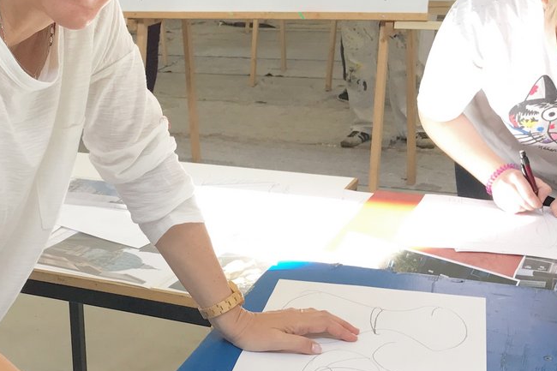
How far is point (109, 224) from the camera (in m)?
1.551
